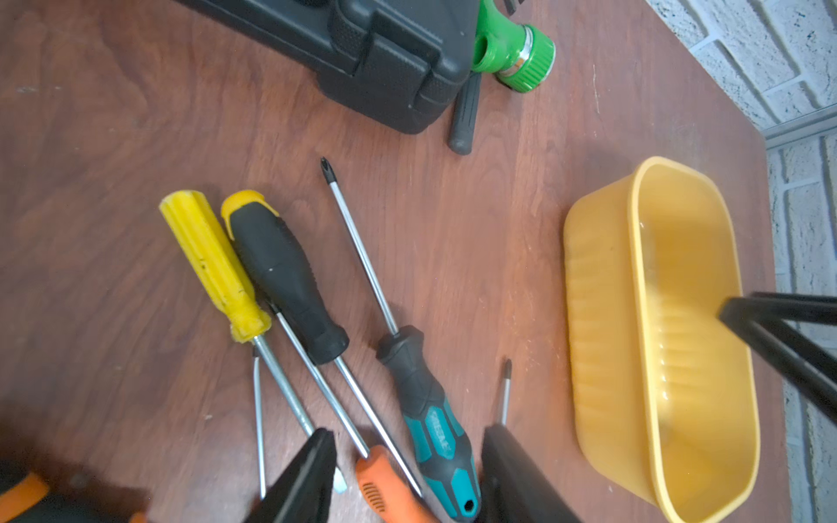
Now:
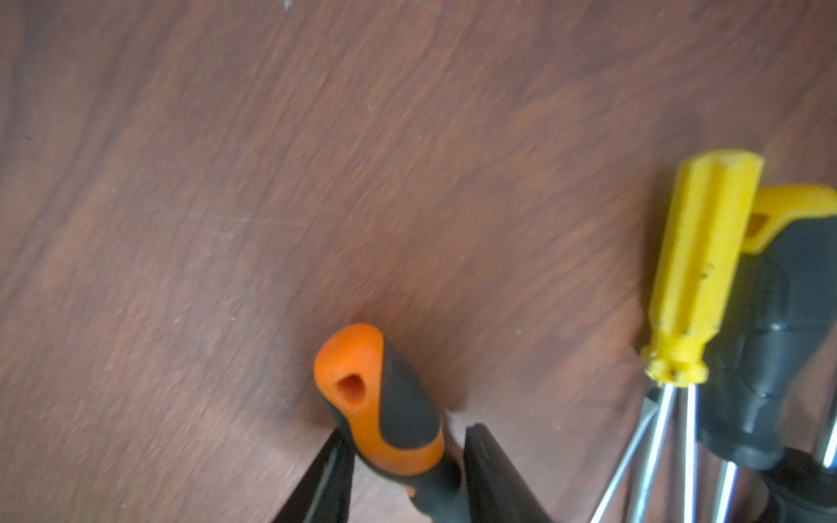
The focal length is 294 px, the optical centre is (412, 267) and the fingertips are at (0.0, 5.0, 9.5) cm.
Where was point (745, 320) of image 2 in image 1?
[255, 276]
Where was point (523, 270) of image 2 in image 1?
[94, 323]
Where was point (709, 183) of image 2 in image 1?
[170, 215]
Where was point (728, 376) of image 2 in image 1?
[282, 311]
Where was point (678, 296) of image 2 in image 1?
[208, 285]
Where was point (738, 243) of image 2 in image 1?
[215, 239]
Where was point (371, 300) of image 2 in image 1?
out of view
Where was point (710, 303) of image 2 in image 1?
[224, 279]
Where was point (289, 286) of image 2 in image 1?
out of view
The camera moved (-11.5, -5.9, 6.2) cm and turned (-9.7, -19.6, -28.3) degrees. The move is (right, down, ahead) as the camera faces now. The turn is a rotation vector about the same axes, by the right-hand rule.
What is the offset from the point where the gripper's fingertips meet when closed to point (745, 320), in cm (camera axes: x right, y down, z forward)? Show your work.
In image 1: (255, 276)
Lens distortion: small
With the camera's turn undone = (255, 276) rotated by (9.7, 19.6, 28.3) degrees = (387, 183)
Shift in x = 387 - 745 = -358 px
Pixels from centre = 387 - 412 = -25 px
Depth = (focal length * move right - pixels from centre * move ahead) / shift = (294 * (-11.5) - (-25) * 6.2) / (-358) = (-3381 - (-155)) / (-358) = -3226 / (-358) = 9.0 cm
Right of the camera = (x - centre x) * depth / focal length = (745 - 412) * 9.0 / 294 = 10.2 cm
Down from the camera = (y - centre y) * depth / focal length = (320 - 267) * 9.0 / 294 = 1.6 cm
From the fingertips = (right, down, depth) - fingertips = (10.2, 1.6, 9.0) - (0.0, 5.0, 9.5) = (10.2, -3.4, -0.5) cm
Between the fingers? no
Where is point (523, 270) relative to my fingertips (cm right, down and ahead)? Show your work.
In image 1: (94, 323)
Lens distortion: small
With the camera's turn undone = (94, 323) rotated by (9.7, 19.6, 28.3) degrees = (271, 165)
Shift in x = 271 - 523 = -252 px
Pixels from centre = 271 - 412 = -141 px
Depth = (focal length * move right - pixels from centre * move ahead) / shift = (294 * (-11.5) - (-141) * 6.2) / (-252) = (-3381 - (-874.2)) / (-252) = -2506.8 / (-252) = 9.9 cm
Right of the camera = (x - centre x) * depth / focal length = (523 - 412) * 9.9 / 294 = 3.7 cm
Down from the camera = (y - centre y) * depth / focal length = (270 - 267) * 9.9 / 294 = 0.1 cm
From the fingertips = (right, down, depth) - fingertips = (3.7, 0.1, 9.9) - (0.0, 5.0, 9.5) = (3.7, -4.9, 0.4) cm
Between the fingers? no
